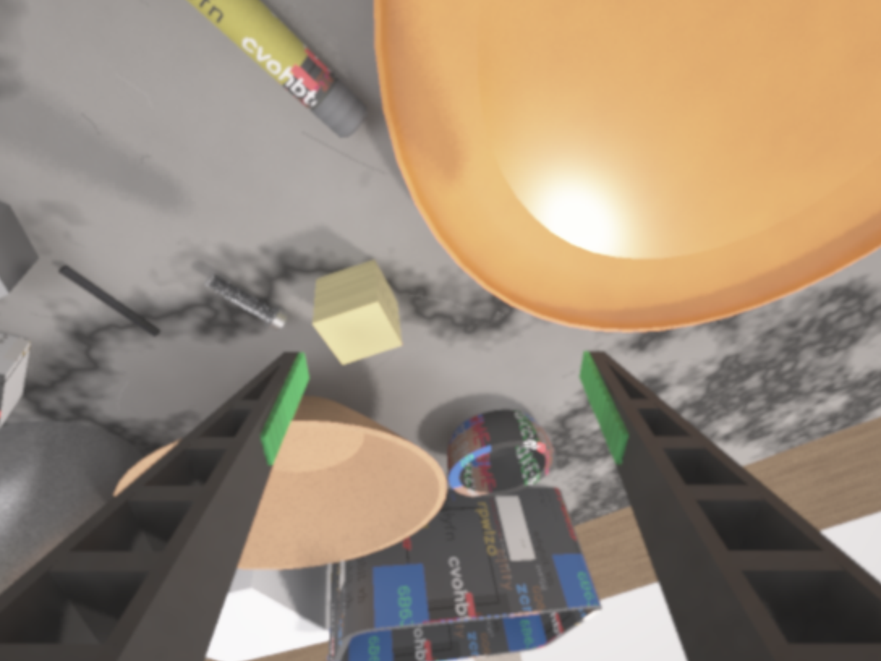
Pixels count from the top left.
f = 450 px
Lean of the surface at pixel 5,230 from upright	0 degrees
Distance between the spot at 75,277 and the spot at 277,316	2.4 inches
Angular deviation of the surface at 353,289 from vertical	0 degrees
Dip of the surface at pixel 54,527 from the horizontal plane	87 degrees
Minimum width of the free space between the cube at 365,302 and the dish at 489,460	3.4 inches
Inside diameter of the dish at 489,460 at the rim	1.8 inches
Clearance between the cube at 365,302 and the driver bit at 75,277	2.4 inches
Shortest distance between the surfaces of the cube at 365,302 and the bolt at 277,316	0.6 inches
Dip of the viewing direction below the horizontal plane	43 degrees
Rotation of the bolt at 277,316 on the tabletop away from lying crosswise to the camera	51 degrees
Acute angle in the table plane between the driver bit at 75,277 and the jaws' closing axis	64 degrees
